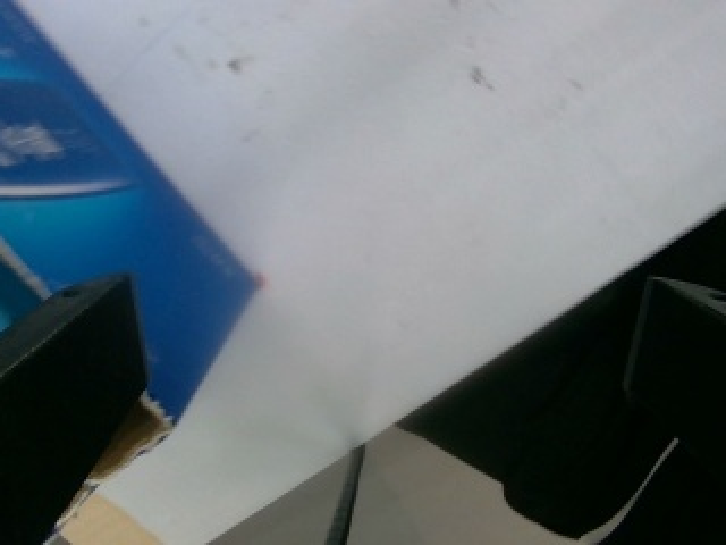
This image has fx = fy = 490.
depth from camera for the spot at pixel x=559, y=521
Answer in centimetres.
51.8 cm

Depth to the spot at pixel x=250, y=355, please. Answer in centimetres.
34.8 cm

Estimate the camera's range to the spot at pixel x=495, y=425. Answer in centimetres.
49.1 cm

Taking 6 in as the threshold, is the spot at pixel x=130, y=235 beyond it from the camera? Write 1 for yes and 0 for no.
1

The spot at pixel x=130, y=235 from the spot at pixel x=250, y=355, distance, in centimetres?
14.6 cm

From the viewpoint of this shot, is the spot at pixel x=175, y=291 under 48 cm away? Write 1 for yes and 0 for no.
1

